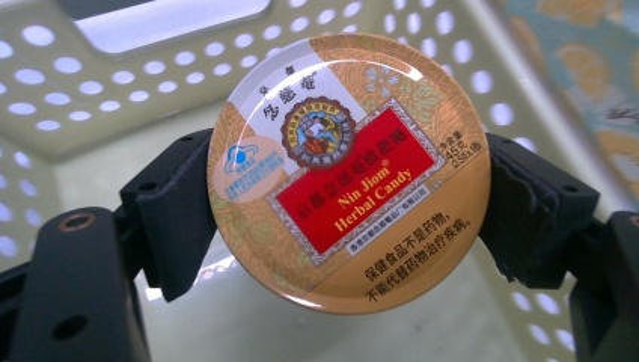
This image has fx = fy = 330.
Operator: I want to know how far point (x=137, y=128) is from the camera. Give it in inches.
Robot: In this image, the depth of point (x=137, y=128) is roughly 7 inches.
Operator: am i right that point (x=253, y=205) is further from camera than point (x=525, y=24)
Answer yes or no.
Robot: no
Operator: Depth reading at point (x=163, y=62) in inches?
Robot: Along the camera's viewing axis, point (x=163, y=62) is 6 inches out.
